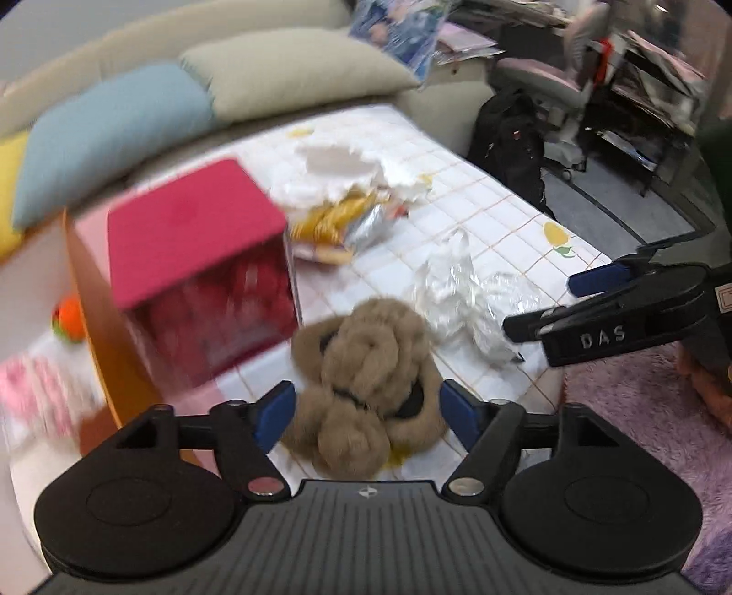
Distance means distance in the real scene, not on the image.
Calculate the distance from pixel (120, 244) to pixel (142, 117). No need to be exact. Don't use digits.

forty-one centimetres

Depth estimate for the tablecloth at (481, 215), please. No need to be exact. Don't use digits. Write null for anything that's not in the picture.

thirty-nine centimetres

